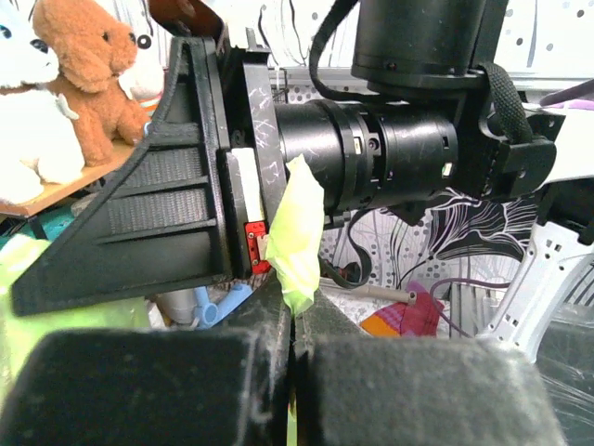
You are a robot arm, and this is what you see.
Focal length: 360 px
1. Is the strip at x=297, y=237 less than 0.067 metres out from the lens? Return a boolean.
False
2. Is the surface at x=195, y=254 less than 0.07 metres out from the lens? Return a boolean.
False
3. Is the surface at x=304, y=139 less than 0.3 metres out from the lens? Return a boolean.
True
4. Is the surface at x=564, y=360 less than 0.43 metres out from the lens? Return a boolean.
False
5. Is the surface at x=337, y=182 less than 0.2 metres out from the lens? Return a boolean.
True
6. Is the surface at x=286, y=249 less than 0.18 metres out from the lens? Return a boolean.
True
